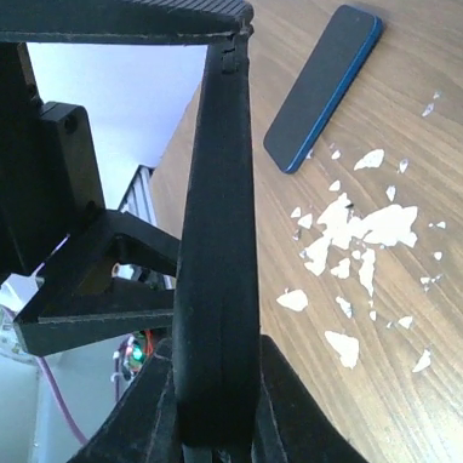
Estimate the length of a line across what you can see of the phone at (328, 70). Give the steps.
Real size ≈ 14.3 cm
Opposite edges: (275, 161), (364, 12)
Apparent size = sqrt((364 - 275)^2 + (161 - 12)^2) = 174 px
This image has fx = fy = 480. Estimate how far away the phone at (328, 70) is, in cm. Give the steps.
Distance = focal length * real size / apparent size = 480 * 14.3 / 174 = 39.4 cm
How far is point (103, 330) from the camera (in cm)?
16.2
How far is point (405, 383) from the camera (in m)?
0.260
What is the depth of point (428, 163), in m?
0.292
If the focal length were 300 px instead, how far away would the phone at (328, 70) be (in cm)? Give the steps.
Distance = focal length * real size / apparent size = 300 * 14.3 / 174 = 24.7 cm
